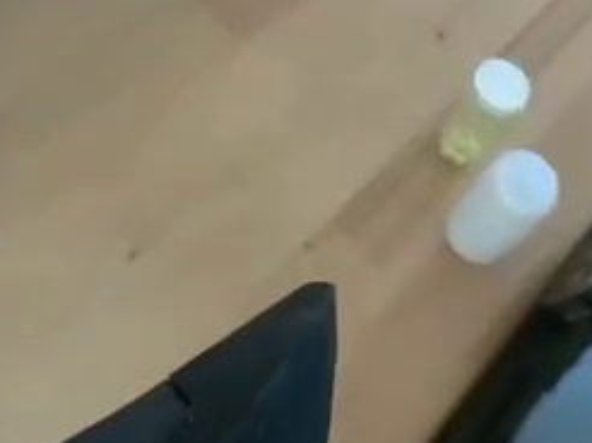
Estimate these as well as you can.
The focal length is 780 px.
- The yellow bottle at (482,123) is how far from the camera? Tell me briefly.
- Measured from the camera, the yellow bottle at (482,123) is 36.4 cm away.
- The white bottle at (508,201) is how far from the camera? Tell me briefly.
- Measured from the camera, the white bottle at (508,201) is 32.4 cm away.
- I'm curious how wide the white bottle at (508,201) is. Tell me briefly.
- From the image, the width of the white bottle at (508,201) is estimated at 3.3 cm.
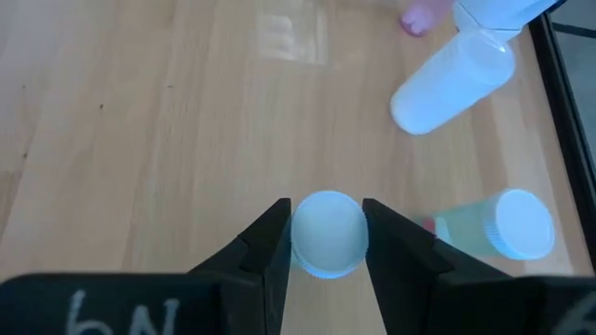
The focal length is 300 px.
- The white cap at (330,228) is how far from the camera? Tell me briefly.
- Measured from the camera, the white cap at (330,228) is 9.7 cm away.
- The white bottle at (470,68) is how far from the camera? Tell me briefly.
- Measured from the camera, the white bottle at (470,68) is 13.4 cm away.
